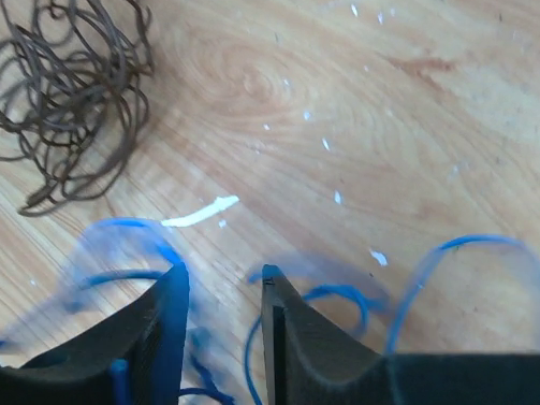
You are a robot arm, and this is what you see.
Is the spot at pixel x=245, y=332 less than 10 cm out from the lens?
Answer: no
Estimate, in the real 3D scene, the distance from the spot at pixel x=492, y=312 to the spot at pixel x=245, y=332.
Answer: 8.4 cm
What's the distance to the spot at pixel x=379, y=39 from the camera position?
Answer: 17.9 cm
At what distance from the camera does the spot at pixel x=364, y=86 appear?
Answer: 17.7 cm
